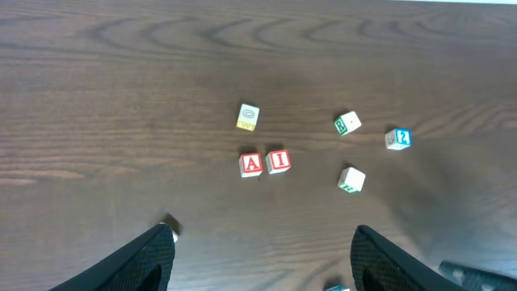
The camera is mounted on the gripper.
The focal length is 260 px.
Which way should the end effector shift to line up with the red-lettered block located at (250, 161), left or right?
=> Easy: left.
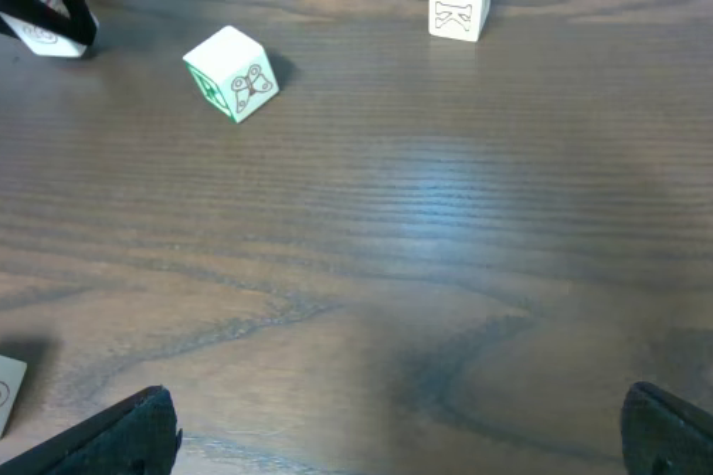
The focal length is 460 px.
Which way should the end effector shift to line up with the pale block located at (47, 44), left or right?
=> Easy: left.
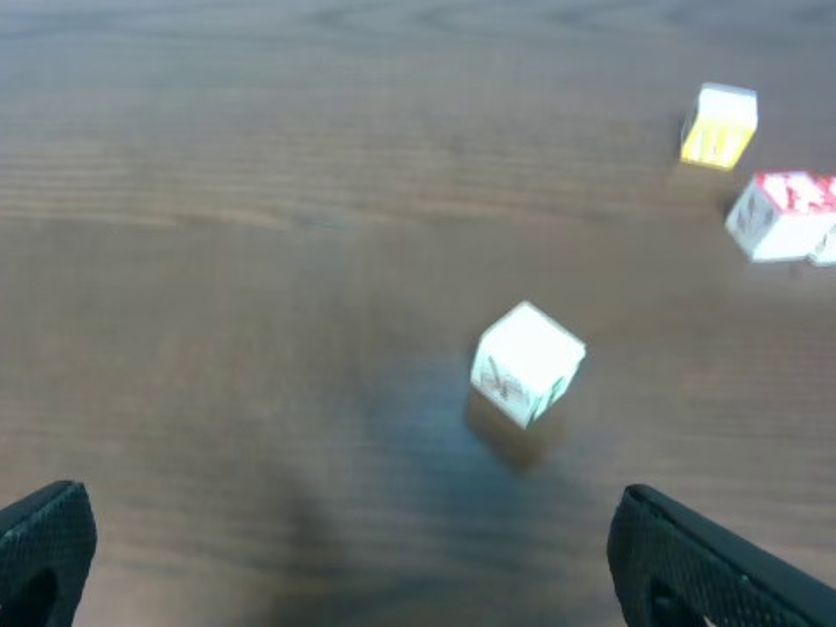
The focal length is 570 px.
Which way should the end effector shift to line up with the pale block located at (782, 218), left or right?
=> Easy: right.
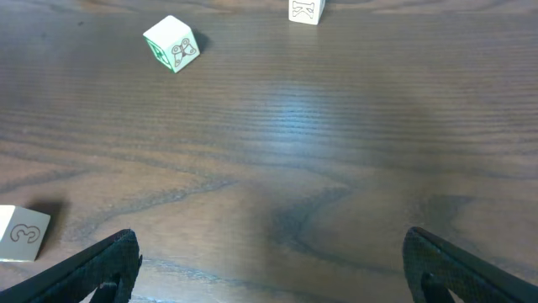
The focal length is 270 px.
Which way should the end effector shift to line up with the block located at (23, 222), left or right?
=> Easy: left.
